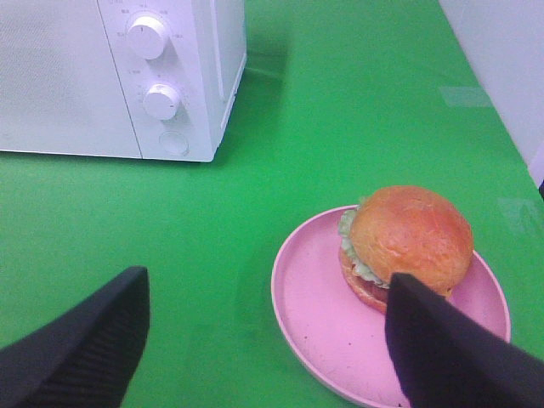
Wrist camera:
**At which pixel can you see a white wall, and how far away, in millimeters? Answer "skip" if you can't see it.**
(510, 68), 599mm

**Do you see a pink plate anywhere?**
yes

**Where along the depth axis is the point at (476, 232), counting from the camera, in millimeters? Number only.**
469

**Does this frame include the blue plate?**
no

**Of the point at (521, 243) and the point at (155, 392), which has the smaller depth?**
point at (155, 392)

